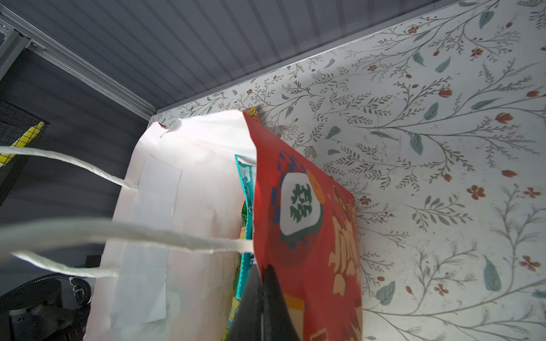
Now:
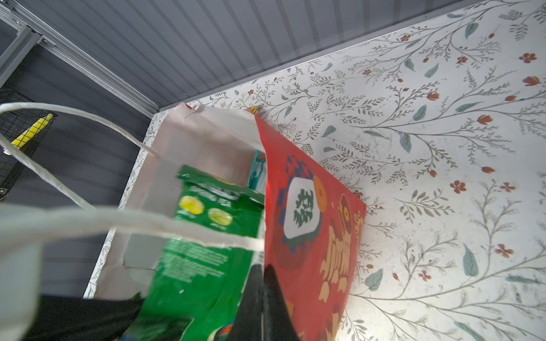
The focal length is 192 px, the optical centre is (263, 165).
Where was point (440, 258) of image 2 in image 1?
[458, 271]
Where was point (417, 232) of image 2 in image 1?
[432, 242]
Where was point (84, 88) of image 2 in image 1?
[77, 92]
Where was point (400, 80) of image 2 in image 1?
[409, 76]
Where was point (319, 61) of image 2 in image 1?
[321, 57]
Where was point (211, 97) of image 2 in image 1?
[208, 98]
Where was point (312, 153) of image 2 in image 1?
[316, 156]
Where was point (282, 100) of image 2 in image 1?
[283, 100]
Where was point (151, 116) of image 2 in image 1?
[148, 118]
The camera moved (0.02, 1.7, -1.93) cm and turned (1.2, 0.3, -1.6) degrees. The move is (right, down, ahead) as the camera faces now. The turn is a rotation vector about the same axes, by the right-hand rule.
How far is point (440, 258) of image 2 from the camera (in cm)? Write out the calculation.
In image 1: (458, 271)
Lens distortion: small, but non-square pixels can throw off triangulation
Depth ≈ 24.9 cm
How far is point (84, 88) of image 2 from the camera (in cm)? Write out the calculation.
In image 1: (77, 92)
Lens distortion: small
Corrected for the turn = (77, 92) rotated by (-1.2, -0.3, 1.6) degrees = (79, 91)
Disparity in x = 79 - 84 = -5 px, too small to triangulate
Depth ≈ 65.2 cm
